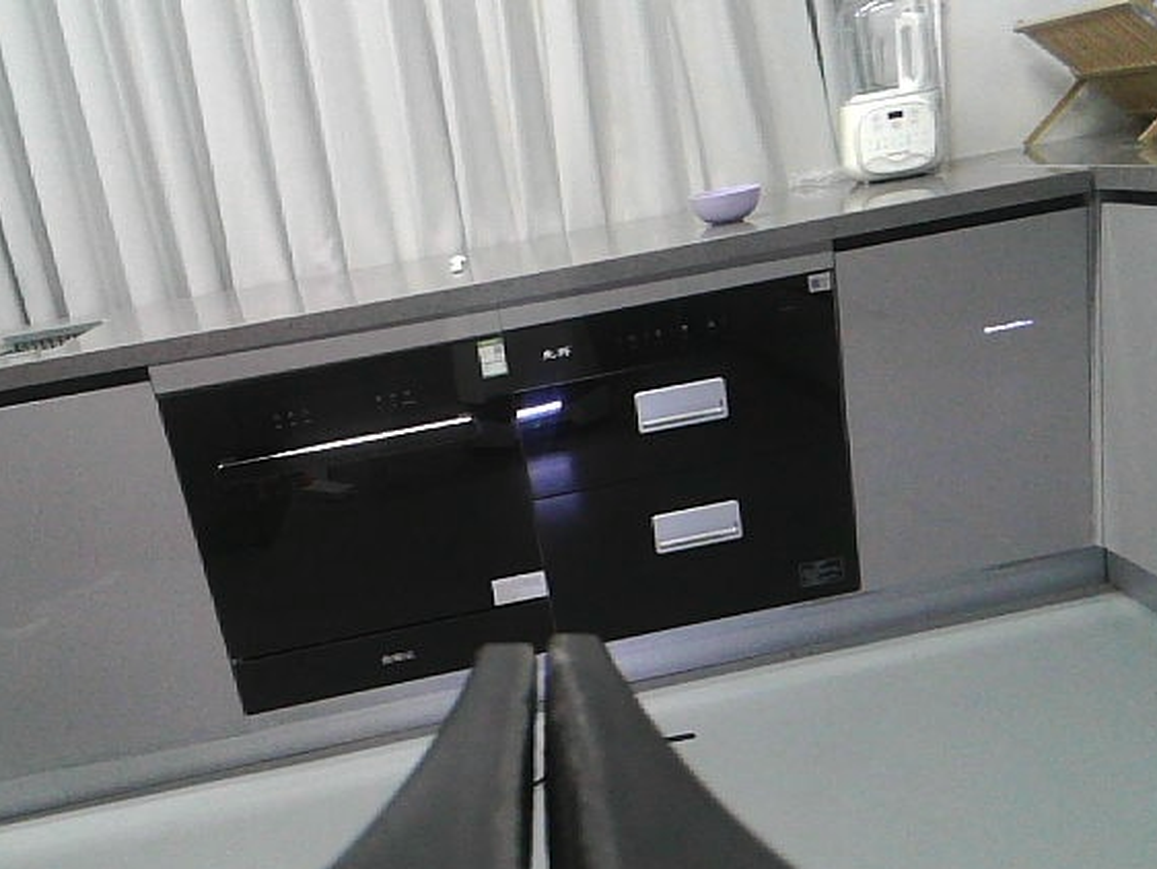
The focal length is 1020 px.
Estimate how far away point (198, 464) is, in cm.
172.0
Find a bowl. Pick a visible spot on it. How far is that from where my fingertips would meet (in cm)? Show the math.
Where the fingertips would meet: at (535, 705), depth ≈ 12.0 cm
Bowl: at (727, 204), depth ≈ 184.0 cm
Ahead = object depth − fingertip depth = 184.0 − 12.0 = 172.0 cm
Right of the fingertips ≈ 35.0 cm
Down from the fingertips ≈ -47.5 cm
Straight-line distance = √(ahead² + right² + down²) = √(172.0² + 35.0² + (-47.5)²) = 181.8 cm
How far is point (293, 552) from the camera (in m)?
1.783
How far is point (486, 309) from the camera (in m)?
1.709
